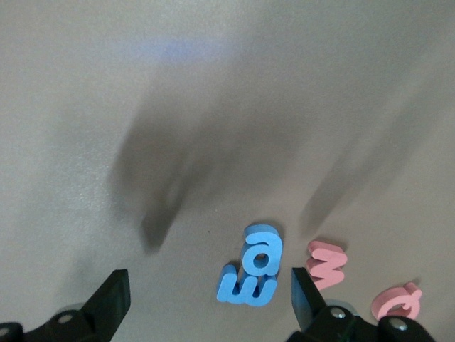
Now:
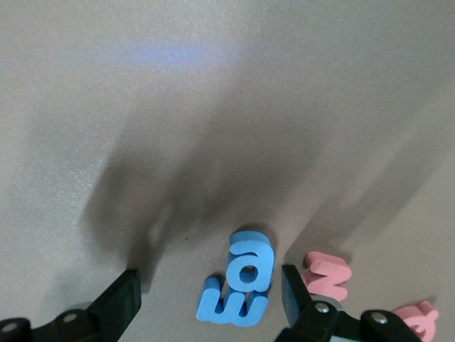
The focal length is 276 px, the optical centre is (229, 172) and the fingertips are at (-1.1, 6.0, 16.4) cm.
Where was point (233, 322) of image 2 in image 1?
[247, 302]
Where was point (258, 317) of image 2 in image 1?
[268, 297]
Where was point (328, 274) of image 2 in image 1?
[327, 260]
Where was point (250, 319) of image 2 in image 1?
[262, 299]
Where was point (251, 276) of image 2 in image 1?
[263, 262]
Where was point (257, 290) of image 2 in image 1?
[268, 274]
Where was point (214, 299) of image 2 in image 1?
[231, 283]
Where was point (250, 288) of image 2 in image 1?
[262, 272]
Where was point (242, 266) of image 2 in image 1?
[256, 254]
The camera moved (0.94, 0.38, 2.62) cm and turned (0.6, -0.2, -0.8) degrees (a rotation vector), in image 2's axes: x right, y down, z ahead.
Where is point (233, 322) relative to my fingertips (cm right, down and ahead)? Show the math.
Same point in image 1: (247, 302)
Lens distortion: small
With the camera's turn undone = (247, 302) rotated by (-0.6, 0.2, 0.8) degrees = (246, 306)
Shift in y = 306 - 322 = -16 px
Pixels from centre = 306 - 172 = 134 px
Depth = (focal length × move down - pixels from centre × move ahead) / shift = (276 × 0.38 - 134 × 2.62) / (-16) = (104.88 - 351.08) / (-16) = -246.2 / (-16) = 15.4 cm
Right of the camera = (x - centre x) × depth / focal length = (233 - 229) × 15.4 / 276 = 0.2 cm
Down from the camera = (y - centre y) × depth / focal length = (322 - 172) × 15.4 / 276 = 8.4 cm
From the fingertips = (right, down, depth) - fingertips = (0.2, 8.4, 15.4) - (-1.1, 6.0, 16.4) = (1.3, 2.4, -1.0) cm
Between the fingers? no
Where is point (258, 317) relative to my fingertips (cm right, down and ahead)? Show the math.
Same point in image 1: (268, 297)
Lens distortion: small
With the camera's turn undone = (268, 297) rotated by (-0.6, 0.2, 0.8) degrees = (267, 301)
Shift in y = 301 - 317 = -16 px
Pixels from centre = 301 - 172 = 129 px
Depth = (focal length × move down - pixels from centre × move ahead) / shift = (276 × 0.38 - 129 × 2.62) / (-16) = (104.88 - 337.98) / (-16) = -233.1 / (-16) = 14.6 cm
Right of the camera = (x - centre x) × depth / focal length = (258 - 229) × 14.6 / 276 = 1.5 cm
Down from the camera = (y - centre y) × depth / focal length = (317 - 172) × 14.6 / 276 = 7.7 cm
From the fingertips = (right, down, depth) - fingertips = (1.5, 7.7, 14.6) - (-1.1, 6.0, 16.4) = (2.6, 1.7, -1.8) cm
Between the fingers? maybe
